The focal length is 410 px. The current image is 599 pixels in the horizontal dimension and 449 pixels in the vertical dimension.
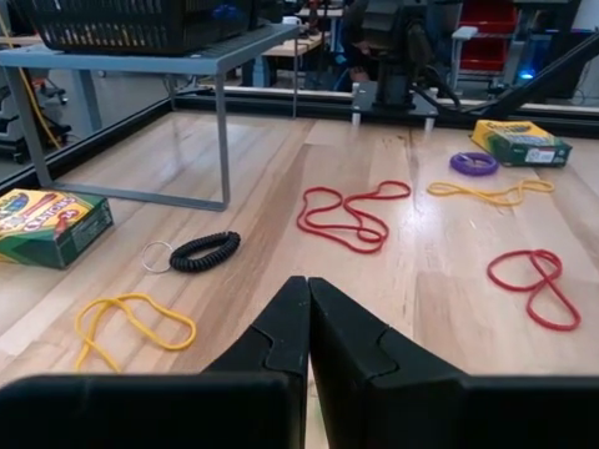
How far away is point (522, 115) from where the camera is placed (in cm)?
61.4

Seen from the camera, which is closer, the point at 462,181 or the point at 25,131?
the point at 25,131

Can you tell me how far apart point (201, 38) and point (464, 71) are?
367.2cm

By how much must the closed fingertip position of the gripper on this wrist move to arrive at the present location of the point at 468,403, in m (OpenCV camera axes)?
(0.012, -0.004, -0.074)

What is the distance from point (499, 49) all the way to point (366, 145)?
11.485 ft

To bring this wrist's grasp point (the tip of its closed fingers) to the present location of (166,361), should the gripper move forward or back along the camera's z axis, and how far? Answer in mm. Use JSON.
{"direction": "forward", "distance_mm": 118}

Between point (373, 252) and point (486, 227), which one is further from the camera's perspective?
point (486, 227)

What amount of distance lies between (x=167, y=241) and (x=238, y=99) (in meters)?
0.403

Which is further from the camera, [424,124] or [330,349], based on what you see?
[424,124]

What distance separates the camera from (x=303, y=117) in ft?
2.139

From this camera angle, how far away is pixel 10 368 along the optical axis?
21.7 centimetres

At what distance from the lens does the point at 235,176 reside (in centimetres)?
45.1

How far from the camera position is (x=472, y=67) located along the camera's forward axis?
349.5 centimetres

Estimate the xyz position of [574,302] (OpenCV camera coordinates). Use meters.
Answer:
(0.187, 0.053, 0.287)

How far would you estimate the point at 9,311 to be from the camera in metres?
0.256

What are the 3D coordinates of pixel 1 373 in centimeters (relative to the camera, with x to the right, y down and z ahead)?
(-16.8, 8.4, 21.4)

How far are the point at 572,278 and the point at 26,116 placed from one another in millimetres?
500

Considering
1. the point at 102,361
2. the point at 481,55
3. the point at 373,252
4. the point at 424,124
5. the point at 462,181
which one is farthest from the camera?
the point at 481,55

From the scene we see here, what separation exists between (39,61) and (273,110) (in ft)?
1.210

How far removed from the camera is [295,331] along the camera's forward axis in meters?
0.074

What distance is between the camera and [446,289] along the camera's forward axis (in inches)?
11.56

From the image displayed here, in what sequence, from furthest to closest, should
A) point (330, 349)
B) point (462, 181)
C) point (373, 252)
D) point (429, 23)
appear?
point (429, 23) > point (462, 181) > point (373, 252) > point (330, 349)

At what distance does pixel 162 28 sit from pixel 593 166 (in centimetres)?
50.1

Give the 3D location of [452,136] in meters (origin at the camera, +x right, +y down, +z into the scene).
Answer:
(0.214, -0.124, 0.584)

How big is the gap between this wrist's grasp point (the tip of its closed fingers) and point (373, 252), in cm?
22.9

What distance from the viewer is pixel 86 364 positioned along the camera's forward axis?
0.222 metres

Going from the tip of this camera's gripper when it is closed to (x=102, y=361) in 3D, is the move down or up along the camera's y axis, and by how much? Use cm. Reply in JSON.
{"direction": "down", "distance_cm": 5.9}
